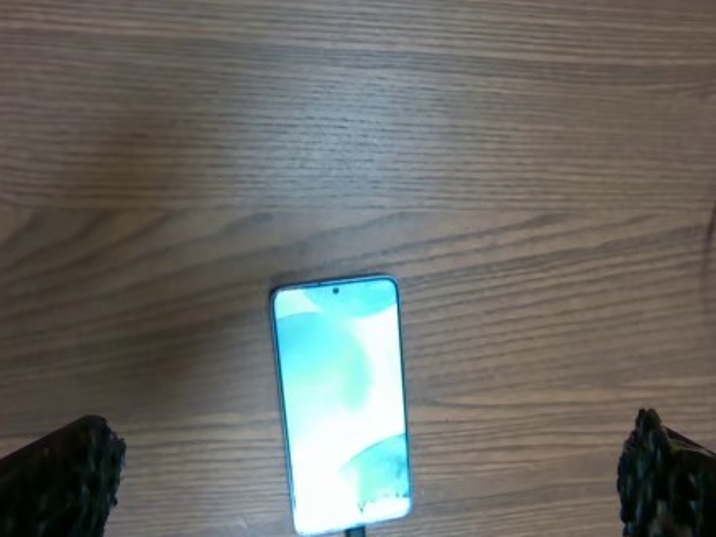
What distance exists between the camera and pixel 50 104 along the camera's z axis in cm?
27.2

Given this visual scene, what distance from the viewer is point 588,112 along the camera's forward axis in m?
0.333

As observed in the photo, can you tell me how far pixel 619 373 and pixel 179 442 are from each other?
29.4 centimetres

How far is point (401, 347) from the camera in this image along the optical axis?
1.066 feet

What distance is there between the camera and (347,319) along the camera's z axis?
0.312 m

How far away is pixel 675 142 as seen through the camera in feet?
1.146

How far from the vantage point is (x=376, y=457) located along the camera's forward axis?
332mm

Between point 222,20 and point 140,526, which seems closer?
point 222,20

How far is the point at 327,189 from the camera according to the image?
1.008ft

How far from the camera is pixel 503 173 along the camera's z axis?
328 mm

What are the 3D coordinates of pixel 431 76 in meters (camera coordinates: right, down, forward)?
(0.043, -0.113, 0.309)

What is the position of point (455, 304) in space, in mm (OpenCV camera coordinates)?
(62, 23, 335)

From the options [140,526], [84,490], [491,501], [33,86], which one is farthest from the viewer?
[491,501]

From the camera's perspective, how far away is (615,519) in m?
0.390

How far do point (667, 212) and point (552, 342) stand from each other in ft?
0.395

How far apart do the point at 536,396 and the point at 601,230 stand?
0.120 m

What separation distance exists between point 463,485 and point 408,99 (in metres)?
0.253

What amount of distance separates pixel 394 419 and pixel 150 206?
189 millimetres

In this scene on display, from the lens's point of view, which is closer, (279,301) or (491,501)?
(279,301)

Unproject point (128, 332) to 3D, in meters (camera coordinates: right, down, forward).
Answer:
(-0.126, 0.035, 0.299)

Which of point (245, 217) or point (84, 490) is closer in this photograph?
point (84, 490)

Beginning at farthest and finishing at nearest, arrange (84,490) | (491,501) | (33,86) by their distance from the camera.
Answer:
(491,501) > (33,86) > (84,490)

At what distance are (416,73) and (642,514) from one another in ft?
0.876
